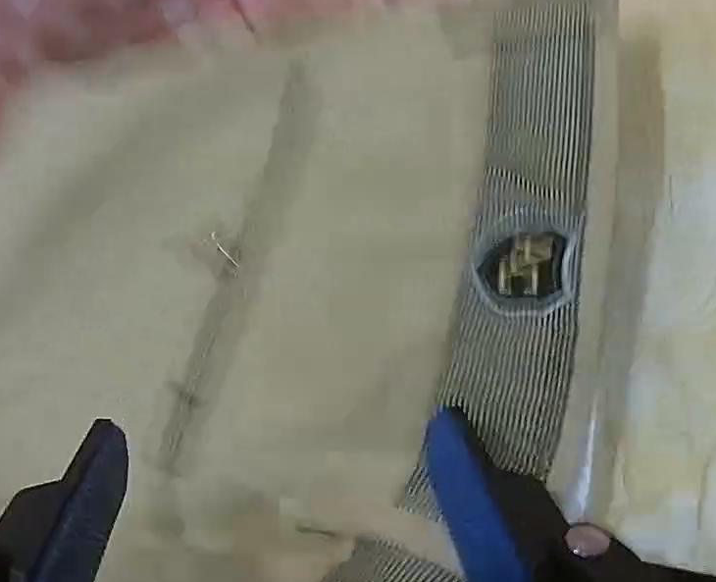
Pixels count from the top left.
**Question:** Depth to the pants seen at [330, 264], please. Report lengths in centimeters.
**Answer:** 16.2 centimeters

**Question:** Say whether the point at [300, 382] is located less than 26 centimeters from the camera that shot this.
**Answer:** yes

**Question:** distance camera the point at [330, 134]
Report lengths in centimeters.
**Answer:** 18.8 centimeters

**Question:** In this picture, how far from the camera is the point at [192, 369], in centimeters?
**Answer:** 16.4 centimeters

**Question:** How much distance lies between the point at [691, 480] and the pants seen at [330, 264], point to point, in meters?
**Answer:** 0.106 meters

